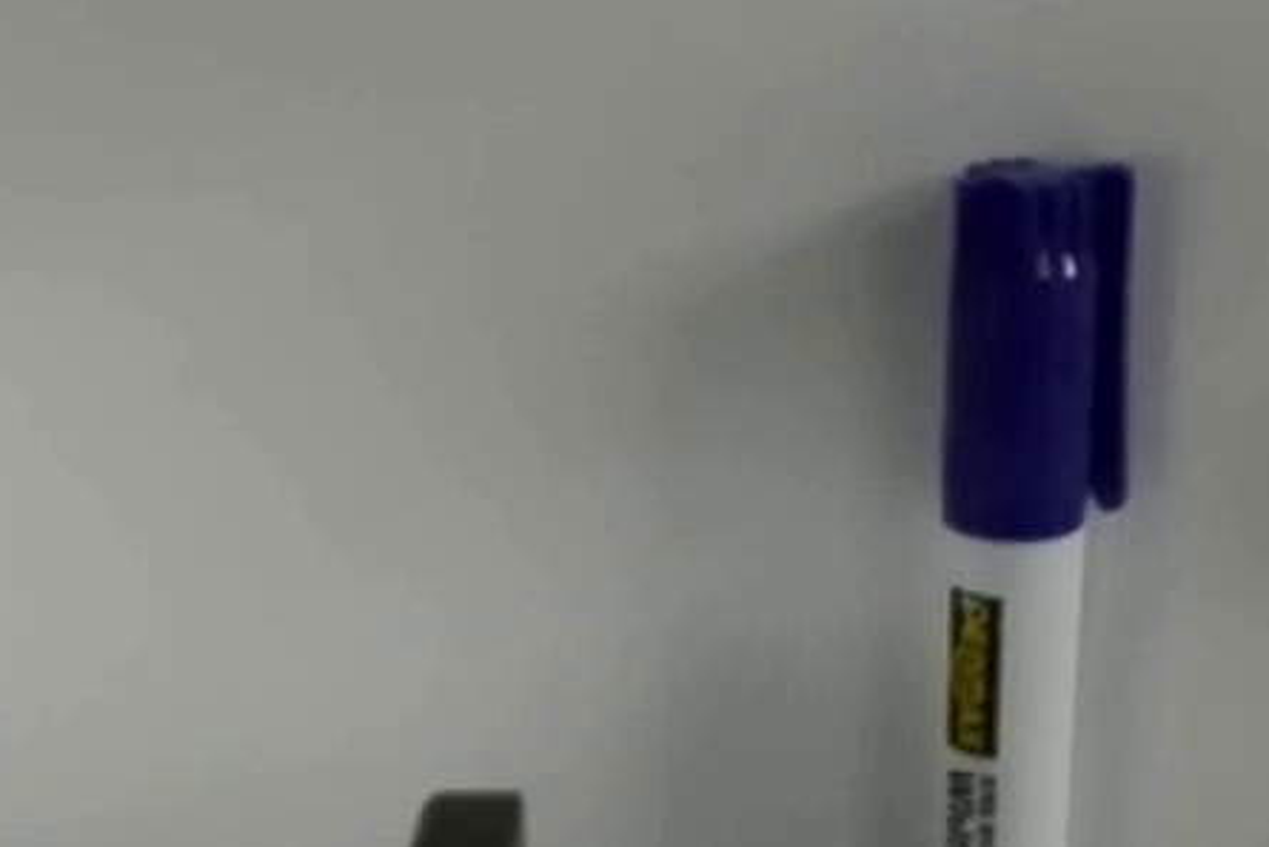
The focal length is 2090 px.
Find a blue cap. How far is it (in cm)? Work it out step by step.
Pixel: (1045, 218)
Endpoints: (1032, 541), (1043, 165)
Apparent size = √((1043 − 1032)² + (541 − 165)²) = 376 px
Physical size ≈ 3.9 cm
Distance = focal length × physical size ÷ apparent size = 2090 × 3.9 ÷ 376 = 21.7 cm
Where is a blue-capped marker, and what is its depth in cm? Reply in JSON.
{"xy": [1030, 466], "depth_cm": 21.9}
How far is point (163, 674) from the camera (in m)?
0.251
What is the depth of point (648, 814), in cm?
25.5
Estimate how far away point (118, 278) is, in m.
0.231
